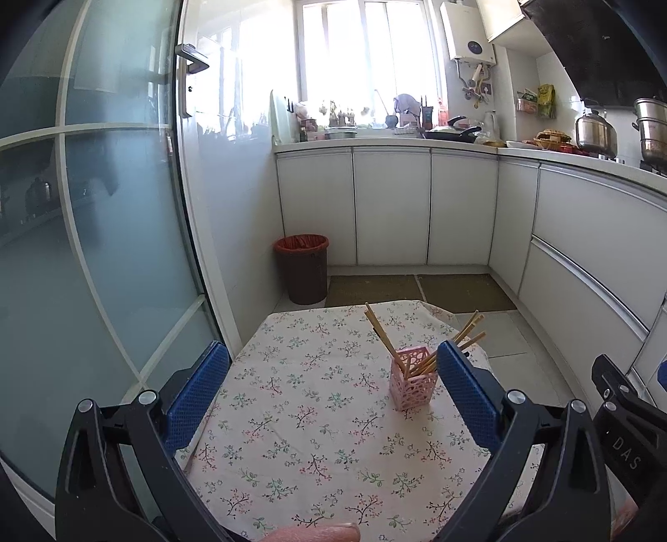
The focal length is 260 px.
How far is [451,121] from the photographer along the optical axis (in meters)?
1.252

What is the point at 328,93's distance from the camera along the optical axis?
62.80 inches

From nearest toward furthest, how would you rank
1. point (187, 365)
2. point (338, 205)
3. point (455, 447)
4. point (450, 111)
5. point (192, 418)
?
point (192, 418) < point (455, 447) < point (187, 365) < point (338, 205) < point (450, 111)

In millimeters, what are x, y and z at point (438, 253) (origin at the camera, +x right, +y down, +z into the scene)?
(602, -110, 1391)

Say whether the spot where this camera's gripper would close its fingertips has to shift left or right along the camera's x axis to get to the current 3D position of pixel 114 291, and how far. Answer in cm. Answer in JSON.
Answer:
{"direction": "left", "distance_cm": 31.3}

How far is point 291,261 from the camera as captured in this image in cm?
118.2

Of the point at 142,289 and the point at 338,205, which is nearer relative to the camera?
the point at 142,289

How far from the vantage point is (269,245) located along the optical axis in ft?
3.995

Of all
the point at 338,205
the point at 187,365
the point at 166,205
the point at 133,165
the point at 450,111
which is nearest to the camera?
the point at 133,165

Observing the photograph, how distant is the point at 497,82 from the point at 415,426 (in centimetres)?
210.7

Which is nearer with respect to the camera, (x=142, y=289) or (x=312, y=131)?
(x=142, y=289)

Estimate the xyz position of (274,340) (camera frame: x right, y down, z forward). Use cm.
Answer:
(-15.8, 18.2, 66.0)

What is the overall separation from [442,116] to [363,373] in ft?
5.962

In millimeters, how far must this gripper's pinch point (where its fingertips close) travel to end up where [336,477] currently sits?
353

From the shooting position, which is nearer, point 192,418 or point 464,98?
point 192,418

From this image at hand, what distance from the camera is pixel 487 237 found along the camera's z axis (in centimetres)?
130.0

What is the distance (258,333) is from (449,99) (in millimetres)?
1921

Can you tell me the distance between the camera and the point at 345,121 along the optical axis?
164.2 cm

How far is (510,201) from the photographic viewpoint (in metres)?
1.043

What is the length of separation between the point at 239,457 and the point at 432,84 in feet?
7.415

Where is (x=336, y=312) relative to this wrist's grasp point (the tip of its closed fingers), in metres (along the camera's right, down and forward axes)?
(0.008, 0.082, 0.611)

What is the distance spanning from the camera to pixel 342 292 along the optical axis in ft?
4.539

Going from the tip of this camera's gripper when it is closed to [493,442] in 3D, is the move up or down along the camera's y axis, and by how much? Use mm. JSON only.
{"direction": "down", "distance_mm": 19}

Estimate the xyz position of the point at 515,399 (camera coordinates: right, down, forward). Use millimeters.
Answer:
(60, 42, 61)

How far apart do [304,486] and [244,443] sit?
5.56 inches

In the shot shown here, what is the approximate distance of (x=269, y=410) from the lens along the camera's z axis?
0.454 meters

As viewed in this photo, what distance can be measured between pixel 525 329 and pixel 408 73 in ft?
6.144
